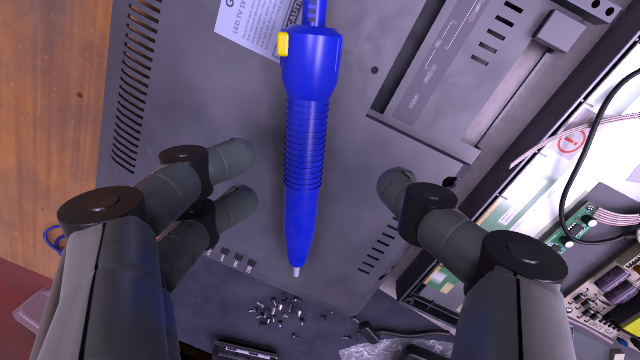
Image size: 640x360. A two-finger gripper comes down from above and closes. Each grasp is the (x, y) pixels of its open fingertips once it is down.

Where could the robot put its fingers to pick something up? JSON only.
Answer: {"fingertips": [[272, 161], [340, 167]]}

